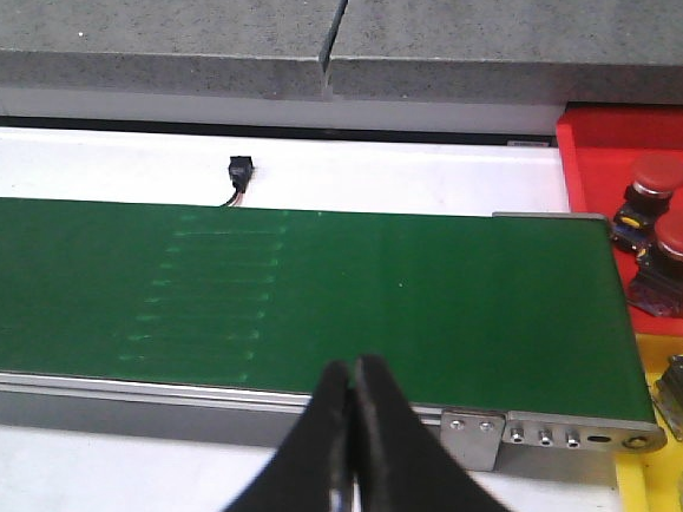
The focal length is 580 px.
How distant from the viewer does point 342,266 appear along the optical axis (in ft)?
1.256

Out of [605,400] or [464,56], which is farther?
[464,56]

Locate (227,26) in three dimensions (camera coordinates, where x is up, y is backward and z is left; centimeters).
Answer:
(22.3, -56.5, 11.1)

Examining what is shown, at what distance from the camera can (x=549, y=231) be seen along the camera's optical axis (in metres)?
0.386

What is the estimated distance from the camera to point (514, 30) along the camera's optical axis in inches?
20.49

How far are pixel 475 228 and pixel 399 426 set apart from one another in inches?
12.70

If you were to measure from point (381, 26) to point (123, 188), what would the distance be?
29.1 cm

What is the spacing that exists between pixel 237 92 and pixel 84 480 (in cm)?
35.5

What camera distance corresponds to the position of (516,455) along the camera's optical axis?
0.355 m

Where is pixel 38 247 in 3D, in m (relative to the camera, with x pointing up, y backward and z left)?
(0.006, -0.416, 0.213)

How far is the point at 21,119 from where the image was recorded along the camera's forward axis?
64.5cm

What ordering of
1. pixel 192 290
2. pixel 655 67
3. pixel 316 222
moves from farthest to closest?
1. pixel 655 67
2. pixel 316 222
3. pixel 192 290

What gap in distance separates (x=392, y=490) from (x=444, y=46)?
19.50 inches

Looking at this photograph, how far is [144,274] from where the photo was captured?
0.392 m

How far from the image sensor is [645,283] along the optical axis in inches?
15.77

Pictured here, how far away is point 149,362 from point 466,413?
0.184 m

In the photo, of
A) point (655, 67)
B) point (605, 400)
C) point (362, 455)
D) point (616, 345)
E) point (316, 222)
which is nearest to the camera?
point (362, 455)

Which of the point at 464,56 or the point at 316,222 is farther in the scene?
the point at 464,56

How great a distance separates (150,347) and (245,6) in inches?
15.34

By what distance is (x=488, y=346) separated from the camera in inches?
13.09

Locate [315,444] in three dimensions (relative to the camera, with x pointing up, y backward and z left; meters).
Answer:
(-0.027, -0.083, 0.004)

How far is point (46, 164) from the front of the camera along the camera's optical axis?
1.959 ft

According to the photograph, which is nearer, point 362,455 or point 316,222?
point 362,455
